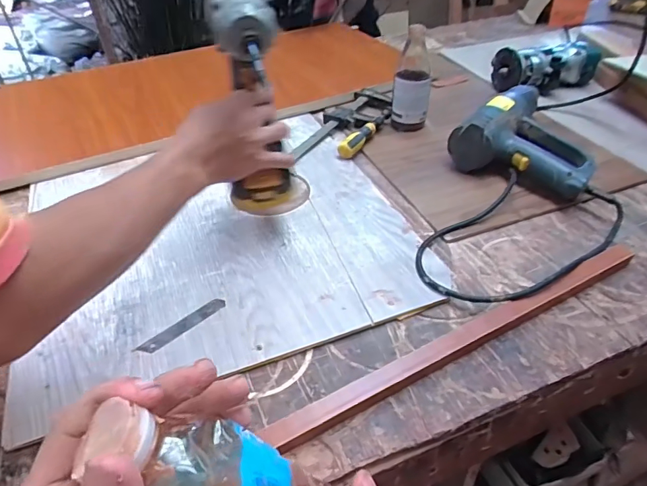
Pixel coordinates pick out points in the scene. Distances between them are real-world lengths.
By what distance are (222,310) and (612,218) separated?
525 mm

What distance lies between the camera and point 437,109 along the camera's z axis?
3.157ft

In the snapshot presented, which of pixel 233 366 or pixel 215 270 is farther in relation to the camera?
pixel 215 270

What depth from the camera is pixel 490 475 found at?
2.824 ft

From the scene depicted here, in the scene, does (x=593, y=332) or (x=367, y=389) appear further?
(x=593, y=332)

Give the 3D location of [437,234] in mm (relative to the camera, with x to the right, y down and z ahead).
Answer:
(151, -12, 627)

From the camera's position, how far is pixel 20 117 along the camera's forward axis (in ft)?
2.88

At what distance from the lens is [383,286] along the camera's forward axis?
55.2cm

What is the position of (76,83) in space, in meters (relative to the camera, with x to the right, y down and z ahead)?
(-0.521, -0.336, 0.997)

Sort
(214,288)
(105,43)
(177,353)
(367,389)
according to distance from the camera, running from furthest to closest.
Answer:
1. (105,43)
2. (214,288)
3. (177,353)
4. (367,389)

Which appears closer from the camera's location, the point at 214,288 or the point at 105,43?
the point at 214,288

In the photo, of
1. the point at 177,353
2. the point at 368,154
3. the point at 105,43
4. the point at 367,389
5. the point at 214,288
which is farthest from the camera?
the point at 105,43

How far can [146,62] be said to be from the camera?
1066 millimetres

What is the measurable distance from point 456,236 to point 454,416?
0.849ft

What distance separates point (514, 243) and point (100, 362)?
1.671 ft

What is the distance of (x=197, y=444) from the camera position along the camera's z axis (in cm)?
19.6

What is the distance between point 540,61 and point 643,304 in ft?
1.83

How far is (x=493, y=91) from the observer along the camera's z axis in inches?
35.97

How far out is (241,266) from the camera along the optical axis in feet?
1.91

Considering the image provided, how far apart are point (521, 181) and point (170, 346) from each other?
1.737ft

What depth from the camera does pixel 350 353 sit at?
0.49 m

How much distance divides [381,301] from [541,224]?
0.880 ft

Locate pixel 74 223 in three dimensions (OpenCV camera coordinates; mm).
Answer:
(-175, -14, 332)
